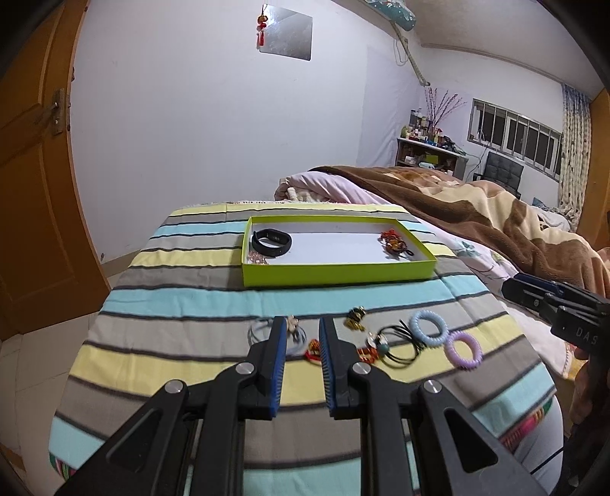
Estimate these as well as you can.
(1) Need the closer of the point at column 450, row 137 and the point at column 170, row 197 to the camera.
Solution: point at column 170, row 197
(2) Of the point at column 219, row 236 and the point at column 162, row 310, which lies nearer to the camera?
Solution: point at column 162, row 310
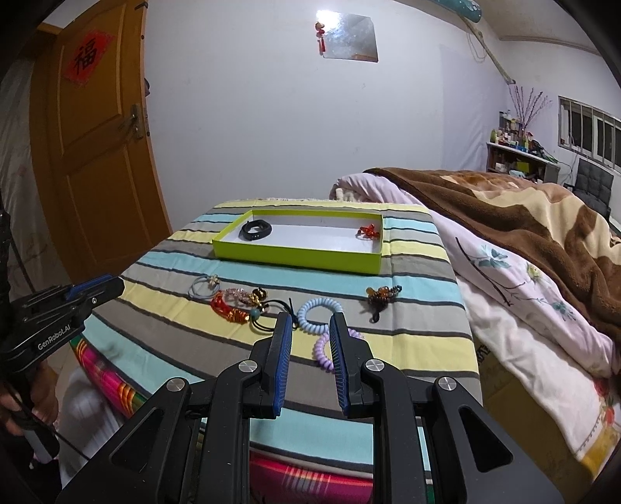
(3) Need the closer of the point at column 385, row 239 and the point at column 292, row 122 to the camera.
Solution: point at column 385, row 239
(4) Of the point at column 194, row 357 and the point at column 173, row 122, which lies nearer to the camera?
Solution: point at column 194, row 357
